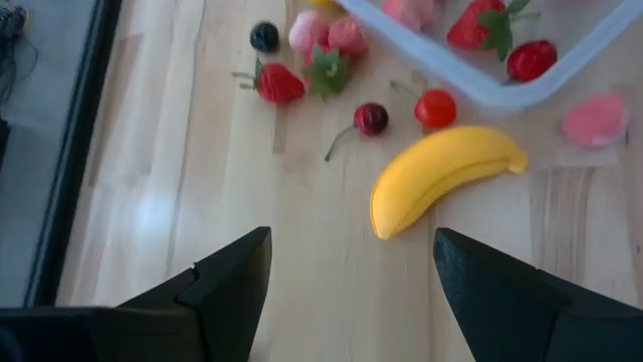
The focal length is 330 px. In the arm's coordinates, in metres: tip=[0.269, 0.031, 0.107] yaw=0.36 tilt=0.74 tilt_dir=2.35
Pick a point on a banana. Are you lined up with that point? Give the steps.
Banana: pixel (465, 154)
Spot straight below the gripper: (401, 263)
Error right in the picture ≈ 0.044 m
Error up in the picture ≈ 0.054 m
Picture right, in the arm's axes = (cos(yaw), sin(yaw)) = (cos(0.36), sin(0.36)) = (0.936, 0.352)
Picture up, in the arm's axes = (-sin(yaw), cos(yaw)) = (-0.352, 0.936)
Move = error right × picture right + error up × picture up = 0.044 × (0.936, 0.352) + 0.054 × (-0.352, 0.936) = (0.022, 0.066) m
Target = tip + move = (0.269, 0.031) + (0.022, 0.066) = (0.291, 0.097) m
Length of the move = √(0.022² + 0.066²) = 0.070 m
Lined up (within 0.02 m)? 0.070 ≥ 0.02, so no
